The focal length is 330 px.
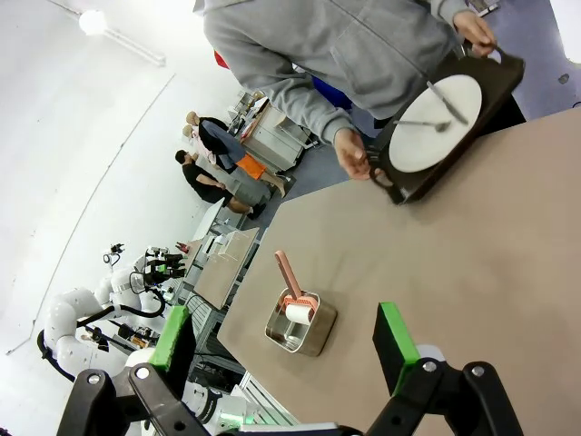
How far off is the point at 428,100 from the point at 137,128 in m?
4.807

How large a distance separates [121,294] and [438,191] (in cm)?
111.6

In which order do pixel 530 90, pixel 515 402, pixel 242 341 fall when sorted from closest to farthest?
pixel 515 402 < pixel 242 341 < pixel 530 90

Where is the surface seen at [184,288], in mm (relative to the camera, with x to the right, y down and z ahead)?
(-1300, 790, 3835)

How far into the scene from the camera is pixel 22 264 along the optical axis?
3.558 metres

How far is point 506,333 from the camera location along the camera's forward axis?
0.323 meters

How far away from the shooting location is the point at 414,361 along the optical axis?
97 mm

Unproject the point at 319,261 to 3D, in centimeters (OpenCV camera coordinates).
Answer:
(7.0, 9.5, 82.9)

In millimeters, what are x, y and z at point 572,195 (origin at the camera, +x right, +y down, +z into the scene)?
(366, -36, 316)

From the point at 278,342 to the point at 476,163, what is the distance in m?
0.539

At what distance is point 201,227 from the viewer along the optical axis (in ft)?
14.814

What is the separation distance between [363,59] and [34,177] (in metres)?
4.933

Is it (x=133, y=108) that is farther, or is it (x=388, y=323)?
(x=133, y=108)

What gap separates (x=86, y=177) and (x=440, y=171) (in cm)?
483.8

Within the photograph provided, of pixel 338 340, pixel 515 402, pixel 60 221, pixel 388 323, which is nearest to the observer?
pixel 388 323

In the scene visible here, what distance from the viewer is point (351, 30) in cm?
65.5

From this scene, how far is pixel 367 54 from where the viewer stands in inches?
27.18

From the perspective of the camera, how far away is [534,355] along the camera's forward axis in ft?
0.903

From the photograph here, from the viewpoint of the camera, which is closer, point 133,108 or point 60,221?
point 60,221

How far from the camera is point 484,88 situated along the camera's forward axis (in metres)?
0.552

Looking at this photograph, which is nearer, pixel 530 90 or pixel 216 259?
pixel 530 90

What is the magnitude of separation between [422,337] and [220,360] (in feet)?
6.097

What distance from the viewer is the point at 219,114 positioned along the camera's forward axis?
202.98 inches
